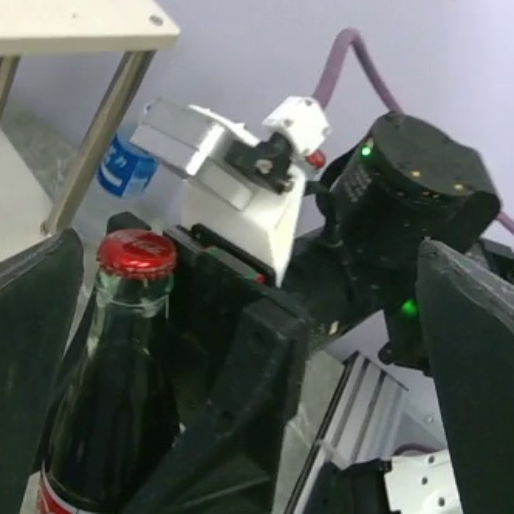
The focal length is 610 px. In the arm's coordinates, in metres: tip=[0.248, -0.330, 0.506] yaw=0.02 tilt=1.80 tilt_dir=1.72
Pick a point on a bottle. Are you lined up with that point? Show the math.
Bottle: pixel (113, 431)
Spot straight below the gripper: (65, 502)
Offset right in the picture ≈ 0.006 m
Offset up in the picture ≈ 0.018 m
Picture right, in the arm's axes = (cos(yaw), sin(yaw)) = (cos(0.02), sin(0.02)) = (1.000, 0.020)
Picture up, in the arm's axes = (-sin(yaw), cos(yaw)) = (-0.020, 1.000)
Move = offset right × picture right + offset up × picture up = 0.006 × (1.000, 0.020) + 0.018 × (-0.020, 1.000) = (0.006, 0.018) m
Target = tip + move = (0.248, -0.330) + (0.006, 0.018) = (0.254, -0.312) m
Length of the move = √(0.006² + 0.018²) = 0.019 m
Lined up (within 0.02 m)? 0.019 < 0.02, so yes
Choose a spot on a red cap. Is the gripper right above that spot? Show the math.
Red cap: pixel (130, 253)
Spot straight below the gripper: (65, 502)
Offset right in the picture ≈ -0.014 m, after correcting for the viewing angle (in raw pixels, the point is right of the landing spot)
Offset up in the picture ≈ 0.064 m
Picture right, in the arm's axes = (cos(yaw), sin(yaw)) = (cos(0.02), sin(0.02)) = (1.000, 0.020)
Picture up, in the arm's axes = (-sin(yaw), cos(yaw)) = (-0.020, 1.000)
Move = offset right × picture right + offset up × picture up = -0.014 × (1.000, 0.020) + 0.064 × (-0.020, 1.000) = (-0.015, 0.064) m
Target = tip + move = (0.248, -0.330) + (-0.015, 0.064) = (0.233, -0.266) m
Length of the move = √((-0.015)² + 0.064²) = 0.066 m
Lined up (within 0.02 m)? 0.066 ≥ 0.02, so no
